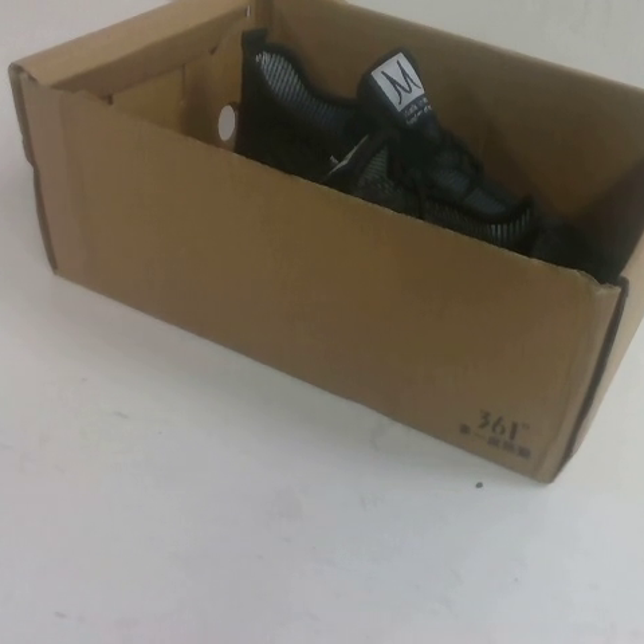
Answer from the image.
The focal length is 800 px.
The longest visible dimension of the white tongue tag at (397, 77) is 4 centimeters.
